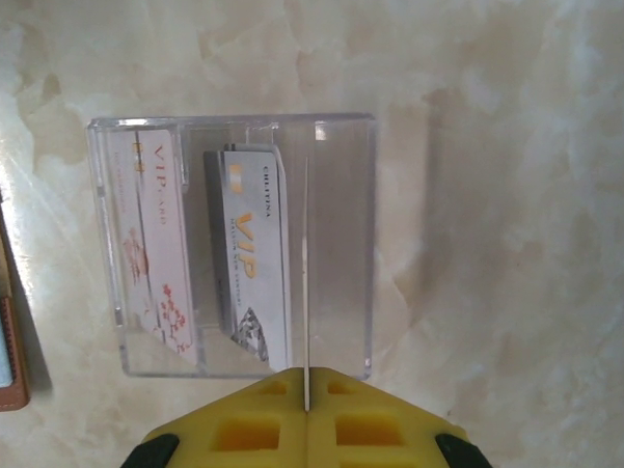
[request] How far away from the viewer does pixel <391, 197> sit in centimeters?
[reply] Looks like 21.3 cm.
[request] quick q: pixel <240, 186> under 30 cm from the cam?
[reply] yes
[request] Find the depth of pixel <135, 284>. In centimeters, please.
[reply] Pixel <135, 284> sits about 20.5 cm away.
[request] Could you figure out which of pixel <308, 405> and pixel <512, 413> is farther away?
[reply] The more distant is pixel <512, 413>.
[request] distance from camera to pixel <296, 187> in centimeters?
[reply] About 20.4 cm.
[request] the depth at pixel <388, 236> in centimeters?
[reply] Approximately 21.8 cm.
[request] How far do you reckon pixel <512, 413> is from pixel <388, 236> in centimeters?
[reply] ~14.6 cm
